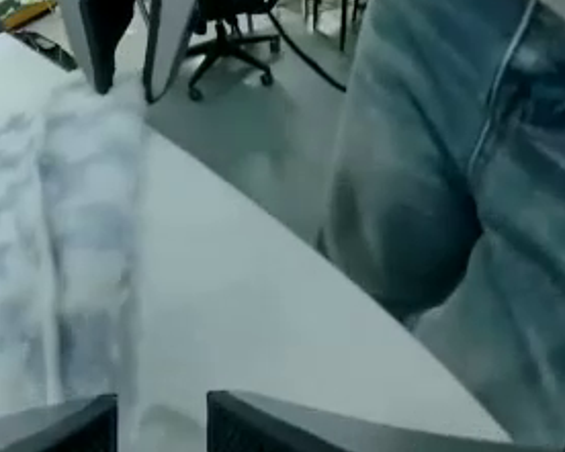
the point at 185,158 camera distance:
0.186 meters
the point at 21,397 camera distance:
0.093 meters
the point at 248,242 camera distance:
0.153 meters
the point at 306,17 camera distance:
2.057 meters
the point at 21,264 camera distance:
0.129 meters
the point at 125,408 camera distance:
0.102 meters
